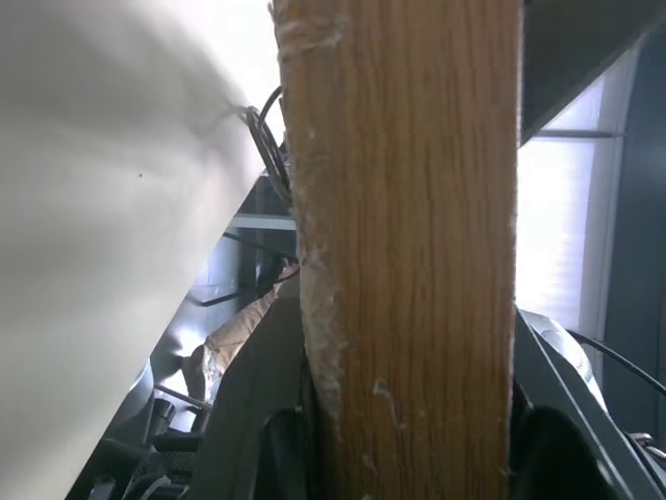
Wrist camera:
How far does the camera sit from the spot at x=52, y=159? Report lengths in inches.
Its depth is about 4.9 inches.
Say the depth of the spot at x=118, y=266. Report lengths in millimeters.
That's 162 millimeters.
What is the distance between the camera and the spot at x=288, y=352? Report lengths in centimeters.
Somewhere near 6.6 centimeters.
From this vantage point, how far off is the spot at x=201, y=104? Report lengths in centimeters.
21.4 centimeters or so.
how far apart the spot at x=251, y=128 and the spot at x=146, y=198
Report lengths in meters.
Approximately 0.130 meters.
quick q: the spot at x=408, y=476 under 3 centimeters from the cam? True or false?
false
